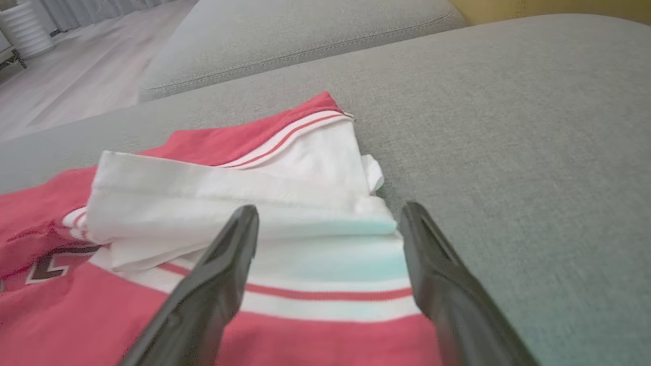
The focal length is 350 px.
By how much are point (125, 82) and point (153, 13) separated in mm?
1664

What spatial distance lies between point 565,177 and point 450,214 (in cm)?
6.3

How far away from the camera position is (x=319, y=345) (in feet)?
0.412

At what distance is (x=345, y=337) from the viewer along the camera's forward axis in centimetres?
12.6

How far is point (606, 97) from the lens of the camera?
0.221 m

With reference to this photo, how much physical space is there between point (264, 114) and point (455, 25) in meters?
0.412

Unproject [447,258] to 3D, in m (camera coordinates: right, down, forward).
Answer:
(0.030, 0.019, 0.086)

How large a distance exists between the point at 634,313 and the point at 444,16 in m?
0.521

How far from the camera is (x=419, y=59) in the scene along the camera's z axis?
320mm

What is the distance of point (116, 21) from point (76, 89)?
1692 millimetres

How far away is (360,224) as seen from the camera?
151mm

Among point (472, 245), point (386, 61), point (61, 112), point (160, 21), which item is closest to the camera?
point (472, 245)

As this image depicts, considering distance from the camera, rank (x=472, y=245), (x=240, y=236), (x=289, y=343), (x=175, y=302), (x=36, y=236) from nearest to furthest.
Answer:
(x=175, y=302) < (x=240, y=236) < (x=289, y=343) < (x=472, y=245) < (x=36, y=236)

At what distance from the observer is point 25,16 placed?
257.2 centimetres

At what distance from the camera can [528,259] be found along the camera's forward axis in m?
0.147

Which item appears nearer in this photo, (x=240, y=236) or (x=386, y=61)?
(x=240, y=236)

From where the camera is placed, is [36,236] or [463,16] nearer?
[36,236]

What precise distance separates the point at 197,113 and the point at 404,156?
7.81 inches

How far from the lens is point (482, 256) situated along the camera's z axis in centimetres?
15.2

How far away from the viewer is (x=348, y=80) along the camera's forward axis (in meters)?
0.307

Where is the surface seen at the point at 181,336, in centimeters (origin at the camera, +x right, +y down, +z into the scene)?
(-2.8, 3.0, 6.8)

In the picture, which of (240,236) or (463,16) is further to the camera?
(463,16)

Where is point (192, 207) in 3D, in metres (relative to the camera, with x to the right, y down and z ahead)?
(-0.058, 0.011, 0.155)
